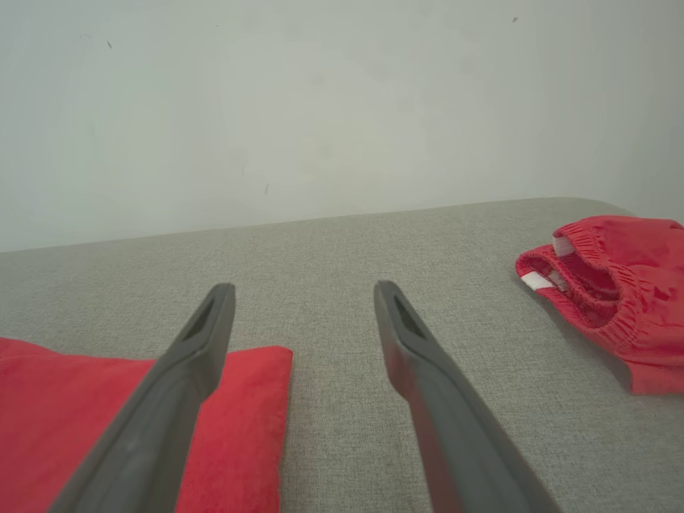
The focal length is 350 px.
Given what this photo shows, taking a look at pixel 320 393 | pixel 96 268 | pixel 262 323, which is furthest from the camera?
pixel 96 268

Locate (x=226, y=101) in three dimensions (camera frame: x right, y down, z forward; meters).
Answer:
(-0.172, -0.230, 0.524)

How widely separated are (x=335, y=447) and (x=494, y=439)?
0.143 m

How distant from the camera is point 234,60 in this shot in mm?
500

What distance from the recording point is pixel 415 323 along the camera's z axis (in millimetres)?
93

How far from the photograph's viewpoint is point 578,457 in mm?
172

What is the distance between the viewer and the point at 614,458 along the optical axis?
0.558ft

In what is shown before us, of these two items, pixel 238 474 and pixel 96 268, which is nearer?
pixel 238 474

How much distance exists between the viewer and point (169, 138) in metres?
0.545

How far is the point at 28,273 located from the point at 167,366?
44.7 centimetres

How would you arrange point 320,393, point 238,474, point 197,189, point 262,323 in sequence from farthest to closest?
point 197,189, point 262,323, point 320,393, point 238,474

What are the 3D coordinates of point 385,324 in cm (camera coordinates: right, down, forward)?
(1.2, 1.9, 9.6)

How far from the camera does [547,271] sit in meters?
0.278

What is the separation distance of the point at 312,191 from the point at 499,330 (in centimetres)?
41.4

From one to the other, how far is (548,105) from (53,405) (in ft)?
2.181

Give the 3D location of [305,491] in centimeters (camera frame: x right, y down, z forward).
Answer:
(-1.8, 11.8, 16.4)

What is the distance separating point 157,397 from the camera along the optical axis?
0.211ft

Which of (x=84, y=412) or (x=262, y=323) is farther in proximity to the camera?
(x=262, y=323)

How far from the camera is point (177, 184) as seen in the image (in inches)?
22.85

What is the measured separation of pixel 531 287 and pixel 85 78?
2.097ft

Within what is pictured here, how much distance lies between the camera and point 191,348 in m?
0.078

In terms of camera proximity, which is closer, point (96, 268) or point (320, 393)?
point (320, 393)

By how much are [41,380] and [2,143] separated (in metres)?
0.574
